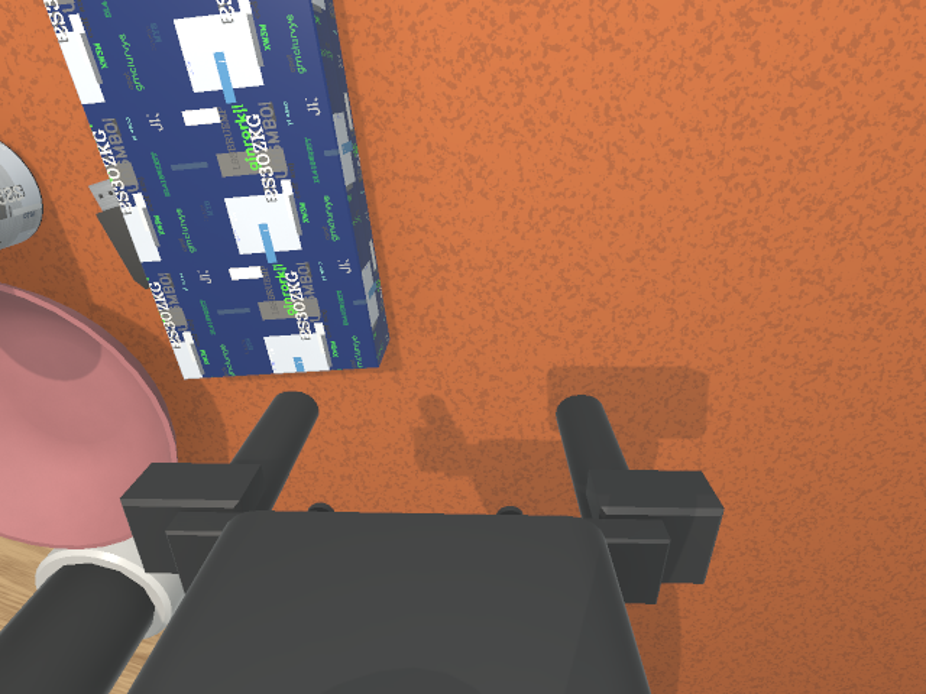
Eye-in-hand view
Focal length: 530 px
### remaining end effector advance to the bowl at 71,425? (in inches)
5.0 inches

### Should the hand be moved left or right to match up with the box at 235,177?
left

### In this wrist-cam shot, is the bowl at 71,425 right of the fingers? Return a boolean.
false

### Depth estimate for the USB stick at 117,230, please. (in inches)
9.8 inches

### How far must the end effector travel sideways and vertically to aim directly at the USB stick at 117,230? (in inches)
left: 6.2 inches / up: 1.0 inches

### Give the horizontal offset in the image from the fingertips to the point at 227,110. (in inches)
left: 3.3 inches

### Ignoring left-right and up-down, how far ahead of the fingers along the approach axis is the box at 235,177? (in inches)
3.6 inches

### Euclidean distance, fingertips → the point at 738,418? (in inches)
8.4 inches

